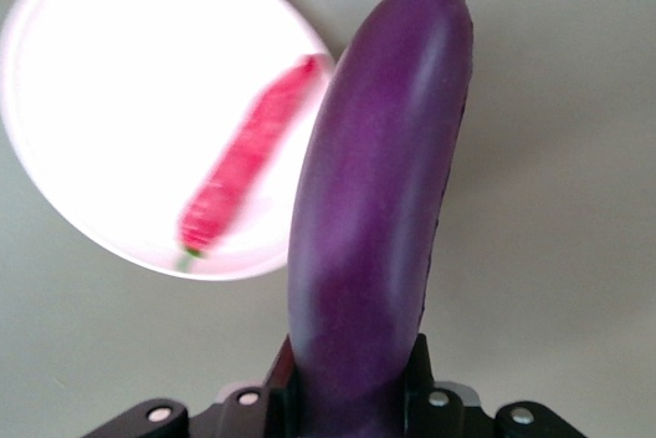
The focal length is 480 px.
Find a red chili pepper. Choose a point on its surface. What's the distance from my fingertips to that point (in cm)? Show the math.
Where the fingertips would meet: at (355, 360), depth ≈ 16.4 cm
Red chili pepper: at (211, 210), depth ≈ 30.4 cm
Forward = object depth - fingertip depth = 30.4 - 16.4 = 14.0 cm
Right of the fingertips ≈ -10.0 cm
Down from the fingertips ≈ -4.2 cm
Total distance = sqrt(forward^2 + right^2 + down^2) = sqrt(14.0^2 + (-10.0)^2 + (-4.2)^2) = 17.7 cm
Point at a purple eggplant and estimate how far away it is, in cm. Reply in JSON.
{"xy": [383, 142], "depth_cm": 10.5}
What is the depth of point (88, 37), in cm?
27.2
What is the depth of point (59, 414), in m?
0.43
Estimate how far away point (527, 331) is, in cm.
34.6
